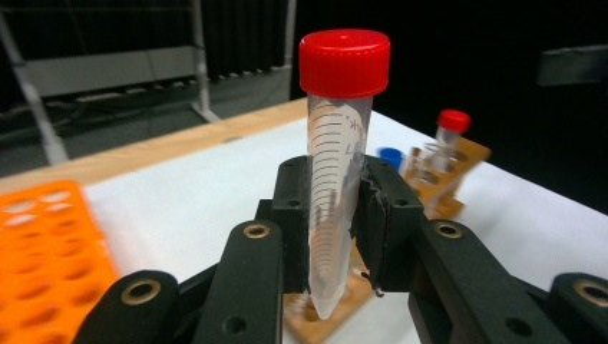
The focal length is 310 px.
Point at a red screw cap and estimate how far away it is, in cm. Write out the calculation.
Position in the image: (344, 53)
Edges: (300, 63), (387, 63)
Apparent span = 387 - 300 = 87 px
Actual span ≈ 1.9 cm
Depth = focal length · actual span / apparent span = 310 · 1.9 / 87 = 6.8 cm
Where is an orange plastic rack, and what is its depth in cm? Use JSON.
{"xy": [58, 273], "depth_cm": 19.5}
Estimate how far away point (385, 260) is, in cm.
7.8
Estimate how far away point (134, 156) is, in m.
0.421
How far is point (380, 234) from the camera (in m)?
0.077
